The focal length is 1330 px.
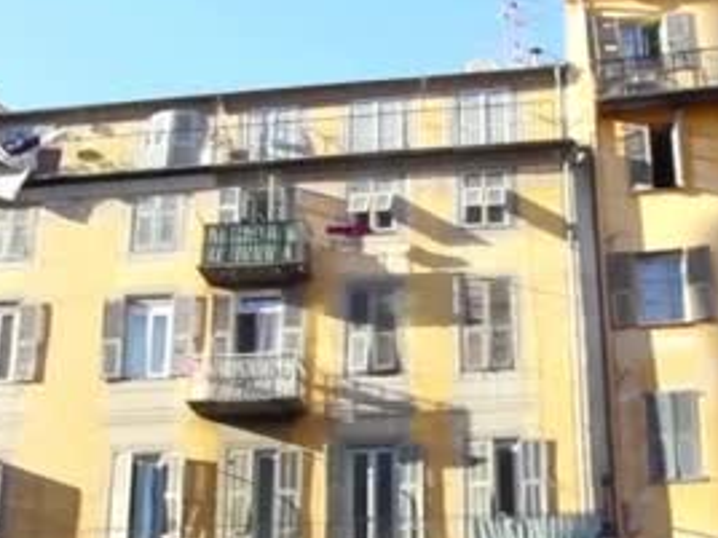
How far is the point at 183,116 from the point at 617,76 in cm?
925

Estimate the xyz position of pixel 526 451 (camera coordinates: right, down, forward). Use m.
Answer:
(3.04, 3.31, 24.00)

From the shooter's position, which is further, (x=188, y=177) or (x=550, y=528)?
(x=188, y=177)

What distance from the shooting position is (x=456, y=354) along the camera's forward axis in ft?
82.6

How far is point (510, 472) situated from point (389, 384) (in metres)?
2.87

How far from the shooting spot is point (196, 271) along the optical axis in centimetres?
2677

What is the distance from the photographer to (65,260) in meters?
27.6

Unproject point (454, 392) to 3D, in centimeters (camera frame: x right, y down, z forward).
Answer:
(178, 231, 2485)

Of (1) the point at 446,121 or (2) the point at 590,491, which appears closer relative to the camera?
(2) the point at 590,491

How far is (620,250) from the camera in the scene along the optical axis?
25.7 meters

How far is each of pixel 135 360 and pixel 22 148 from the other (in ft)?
18.9

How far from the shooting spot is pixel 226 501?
2460 centimetres

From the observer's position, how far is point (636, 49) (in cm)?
2769

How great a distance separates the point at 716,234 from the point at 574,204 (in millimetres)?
2808

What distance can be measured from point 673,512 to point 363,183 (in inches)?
358

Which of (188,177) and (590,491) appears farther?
(188,177)

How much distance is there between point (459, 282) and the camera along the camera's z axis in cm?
2580

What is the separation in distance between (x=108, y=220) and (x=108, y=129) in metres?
2.46

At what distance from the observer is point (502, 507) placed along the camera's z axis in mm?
23793

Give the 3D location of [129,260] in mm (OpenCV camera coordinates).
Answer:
(-4598, -155, 27295)

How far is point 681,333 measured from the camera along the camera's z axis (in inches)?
973
